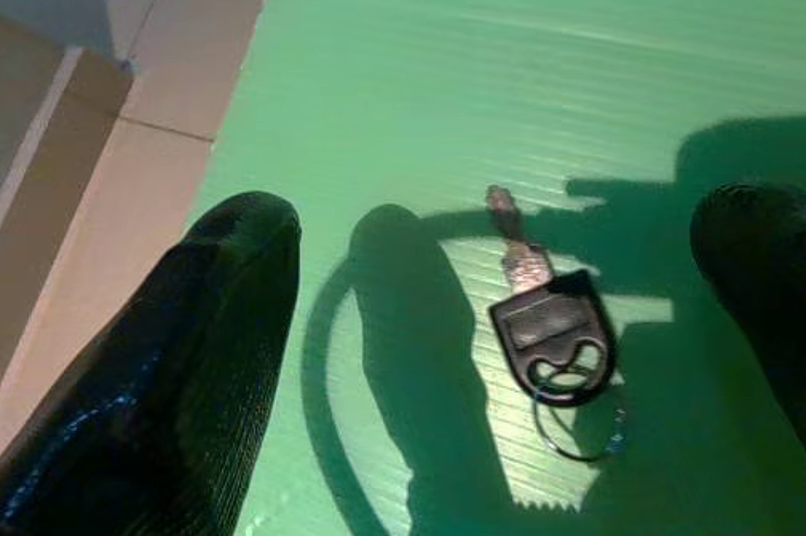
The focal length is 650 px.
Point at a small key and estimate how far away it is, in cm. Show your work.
Pixel: (553, 313)
Edge pixels: (499, 186), (581, 405)
Apparent size = √((581 - 499)² + (405 - 186)²) = 234 px
Actual size ≈ 4.2 cm
Depth = focal length · actual size / apparent size = 650 · 4.2 / 234 = 11.7 cm
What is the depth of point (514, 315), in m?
0.12
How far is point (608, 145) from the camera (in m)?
0.12
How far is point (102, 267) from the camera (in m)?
0.79
